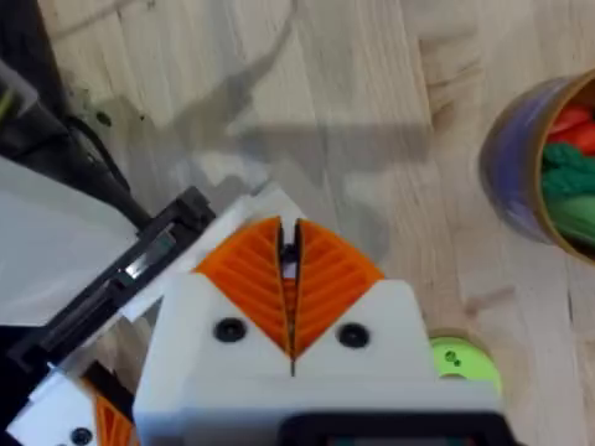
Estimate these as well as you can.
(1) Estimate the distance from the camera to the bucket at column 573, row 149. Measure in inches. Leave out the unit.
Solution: 12
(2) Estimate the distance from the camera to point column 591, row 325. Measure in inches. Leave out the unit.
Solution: 16
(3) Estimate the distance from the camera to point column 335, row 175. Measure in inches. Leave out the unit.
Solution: 15
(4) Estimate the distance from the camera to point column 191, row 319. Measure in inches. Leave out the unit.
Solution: 5
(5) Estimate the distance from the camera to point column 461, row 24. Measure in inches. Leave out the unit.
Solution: 14
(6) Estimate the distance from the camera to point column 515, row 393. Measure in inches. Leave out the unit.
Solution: 17
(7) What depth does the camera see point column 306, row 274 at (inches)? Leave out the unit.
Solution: 6
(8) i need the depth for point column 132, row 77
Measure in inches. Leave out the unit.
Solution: 14
